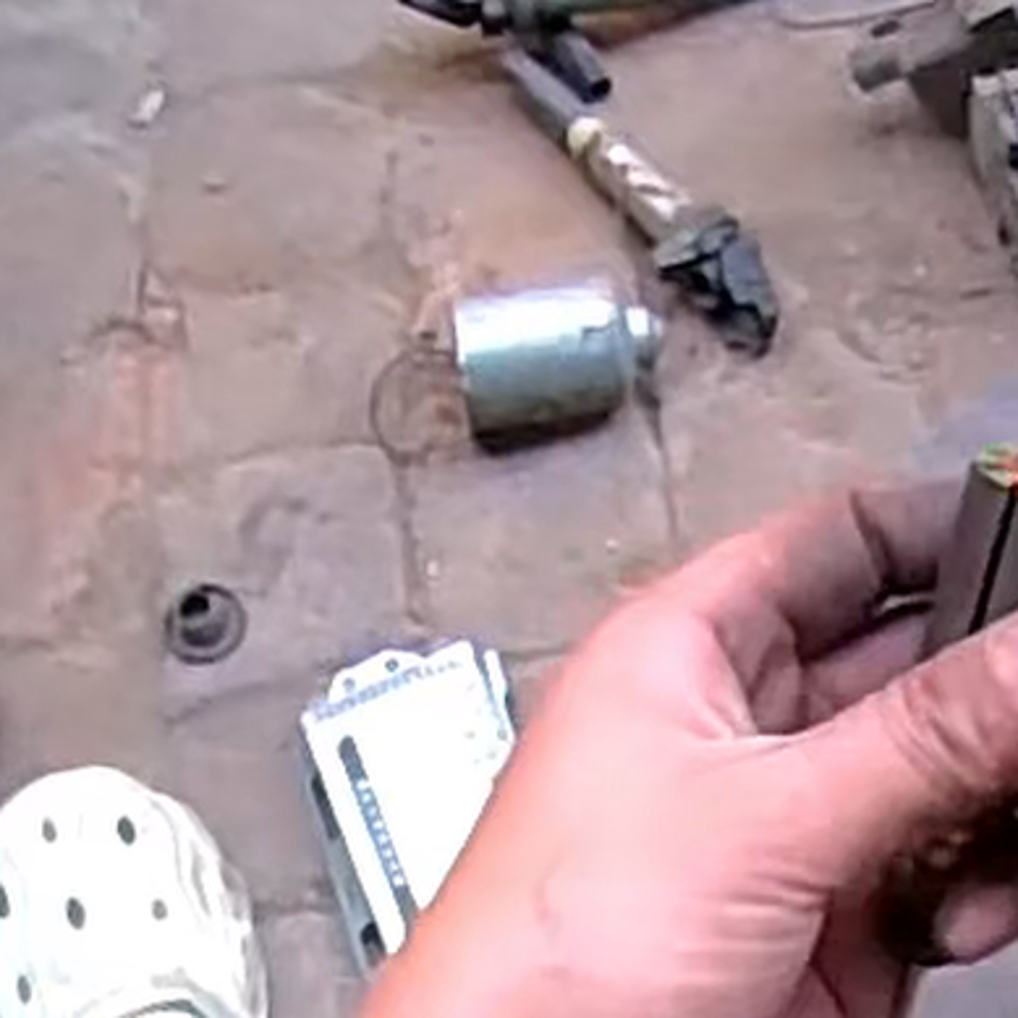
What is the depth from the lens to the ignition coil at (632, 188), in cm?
94.8
